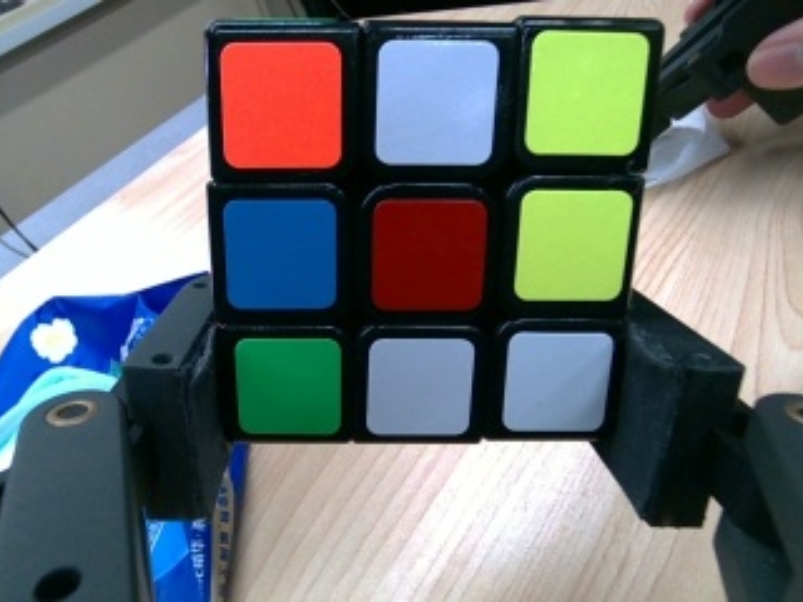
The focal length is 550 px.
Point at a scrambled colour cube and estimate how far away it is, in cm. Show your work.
Position in the image: (422, 227)
Endpoints: (210, 231), (634, 228)
Size in pixels = √((634 − 210)² + (231 − 228)²) = 424 px
Actual size ≈ 6.1 cm
Depth = focal length × actual size / size in pixels = 550 × 6.1 / 424 = 7.9 cm
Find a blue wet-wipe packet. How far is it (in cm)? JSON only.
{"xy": [51, 377], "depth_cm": 24.7}
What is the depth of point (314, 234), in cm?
7.9
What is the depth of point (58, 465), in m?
0.061
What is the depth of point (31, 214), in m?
1.405
